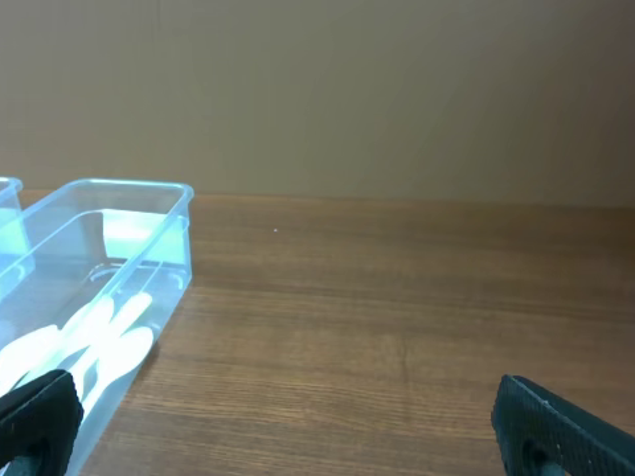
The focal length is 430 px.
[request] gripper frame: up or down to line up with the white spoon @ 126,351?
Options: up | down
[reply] down
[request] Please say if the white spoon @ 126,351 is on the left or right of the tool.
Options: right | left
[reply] left
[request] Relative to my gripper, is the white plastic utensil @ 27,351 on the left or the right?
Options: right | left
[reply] left
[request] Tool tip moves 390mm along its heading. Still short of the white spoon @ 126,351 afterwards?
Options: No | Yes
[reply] No
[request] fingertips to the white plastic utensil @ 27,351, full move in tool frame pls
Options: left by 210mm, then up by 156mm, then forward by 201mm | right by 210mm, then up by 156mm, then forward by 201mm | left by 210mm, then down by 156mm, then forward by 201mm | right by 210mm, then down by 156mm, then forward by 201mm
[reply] left by 210mm, then down by 156mm, then forward by 201mm
